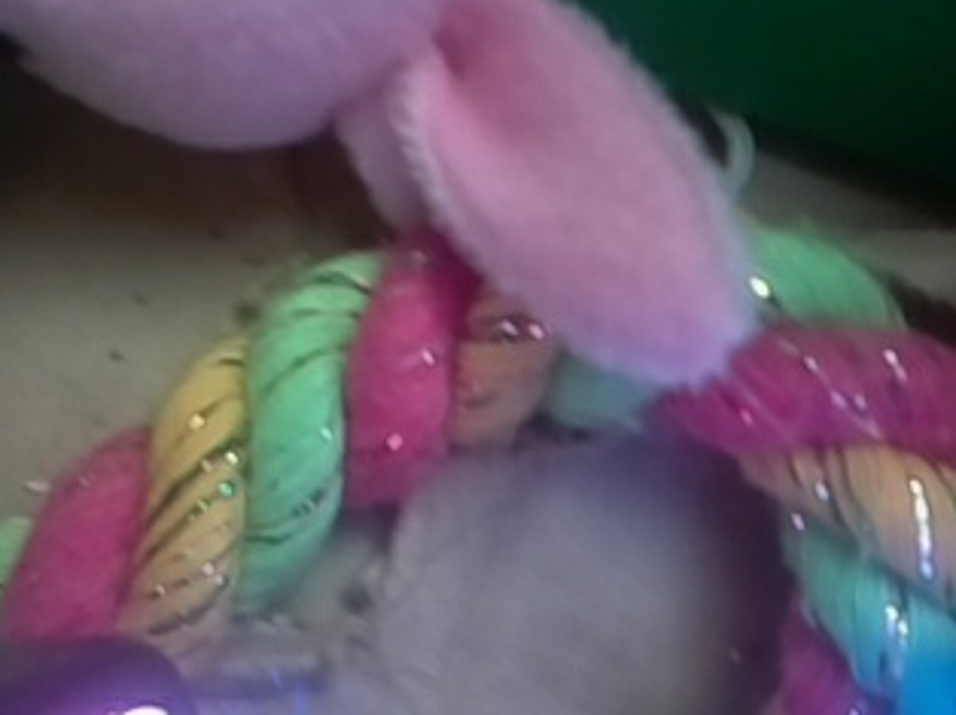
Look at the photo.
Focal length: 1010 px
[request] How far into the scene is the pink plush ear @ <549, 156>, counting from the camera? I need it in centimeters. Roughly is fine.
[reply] 6
